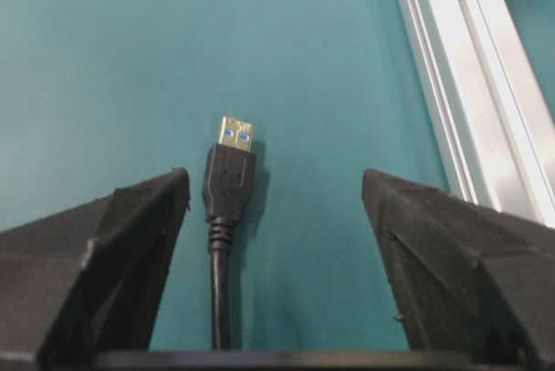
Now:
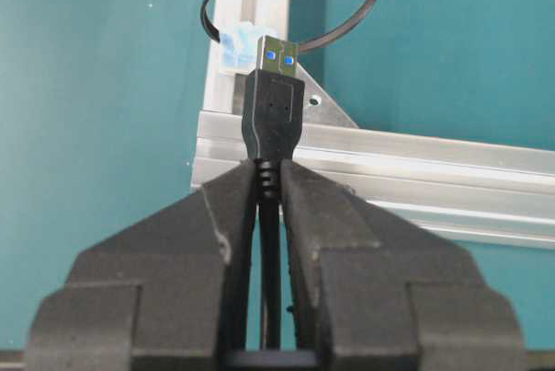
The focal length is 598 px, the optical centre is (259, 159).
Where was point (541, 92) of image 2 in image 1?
out of view
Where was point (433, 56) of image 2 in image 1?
out of view
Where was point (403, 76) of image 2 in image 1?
out of view
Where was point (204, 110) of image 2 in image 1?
out of view
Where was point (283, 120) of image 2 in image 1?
moved
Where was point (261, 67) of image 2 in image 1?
moved
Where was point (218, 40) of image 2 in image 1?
out of view
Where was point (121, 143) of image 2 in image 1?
out of view
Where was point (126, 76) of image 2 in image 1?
out of view
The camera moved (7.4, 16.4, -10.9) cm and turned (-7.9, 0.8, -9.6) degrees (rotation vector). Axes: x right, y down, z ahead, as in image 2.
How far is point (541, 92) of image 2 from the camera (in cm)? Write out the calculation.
Same point in image 1: out of view, so can't triangulate
Depth by eye ≈ 26.3 cm
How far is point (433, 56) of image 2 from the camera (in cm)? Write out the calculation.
Same point in image 1: out of view, so can't triangulate
Depth by eye ≈ 26.6 cm
